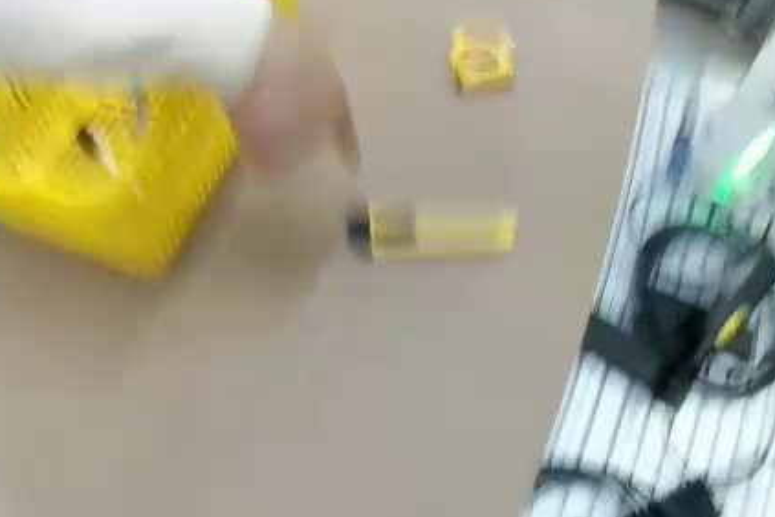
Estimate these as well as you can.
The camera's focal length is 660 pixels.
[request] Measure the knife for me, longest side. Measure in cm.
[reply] 14.7
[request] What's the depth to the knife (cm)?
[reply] 56.1
